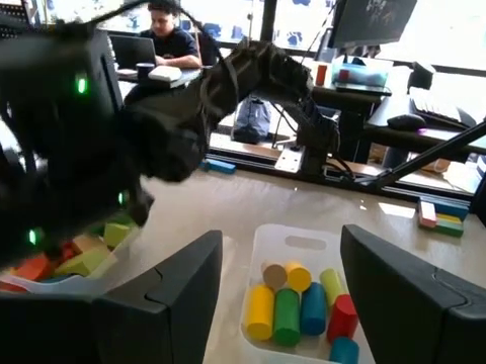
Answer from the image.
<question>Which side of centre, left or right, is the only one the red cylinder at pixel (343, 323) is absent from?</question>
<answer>Left.</answer>
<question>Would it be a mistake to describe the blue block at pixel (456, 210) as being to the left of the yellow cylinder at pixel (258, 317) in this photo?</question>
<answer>Yes.</answer>
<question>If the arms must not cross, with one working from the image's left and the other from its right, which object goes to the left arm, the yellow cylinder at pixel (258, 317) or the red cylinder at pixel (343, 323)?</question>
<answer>The yellow cylinder.</answer>
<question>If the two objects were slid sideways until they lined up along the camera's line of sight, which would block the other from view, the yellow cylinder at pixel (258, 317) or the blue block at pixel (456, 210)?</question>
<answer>The yellow cylinder.</answer>
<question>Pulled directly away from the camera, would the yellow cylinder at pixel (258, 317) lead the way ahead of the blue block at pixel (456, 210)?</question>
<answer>No.</answer>
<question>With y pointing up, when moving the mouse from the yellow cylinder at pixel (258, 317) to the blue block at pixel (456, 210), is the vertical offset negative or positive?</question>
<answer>Positive.</answer>
